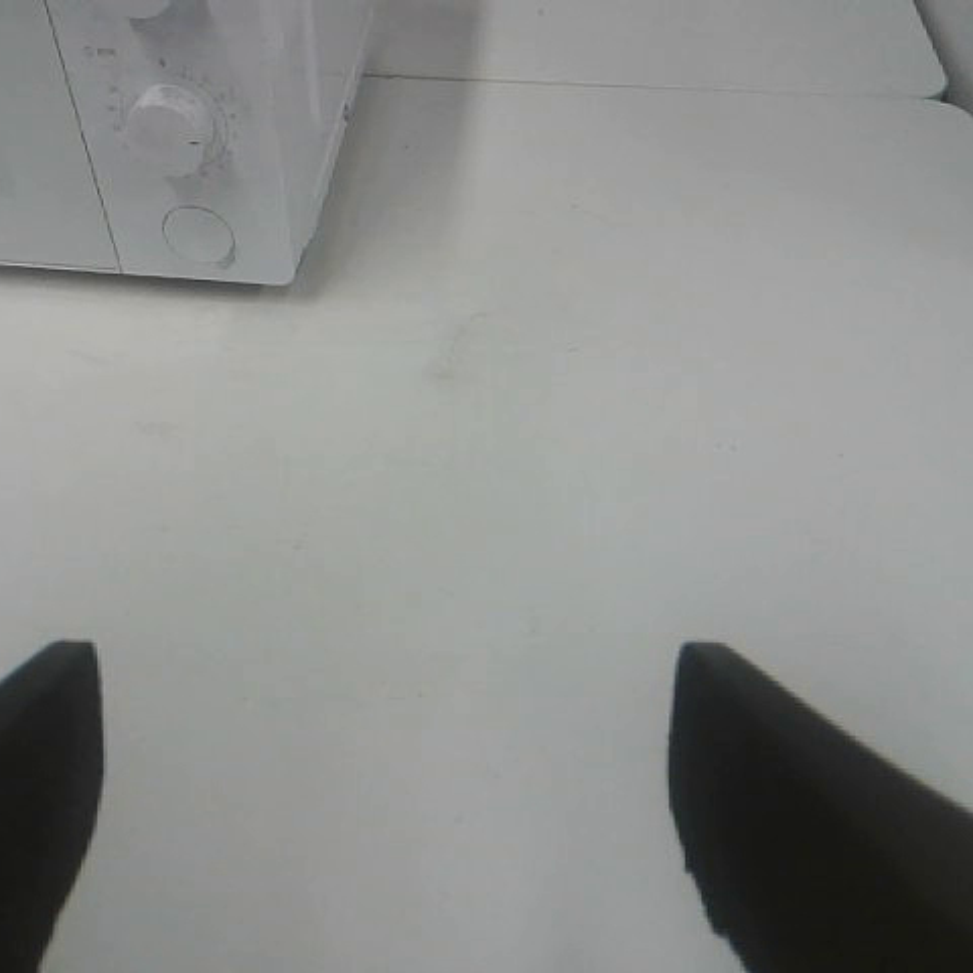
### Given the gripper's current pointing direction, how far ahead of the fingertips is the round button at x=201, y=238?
approx. 41.6 centimetres

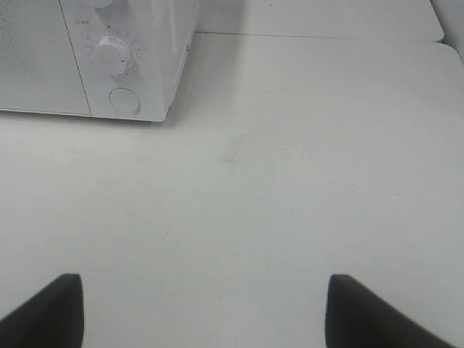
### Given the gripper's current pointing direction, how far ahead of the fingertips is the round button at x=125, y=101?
approx. 41.6 centimetres

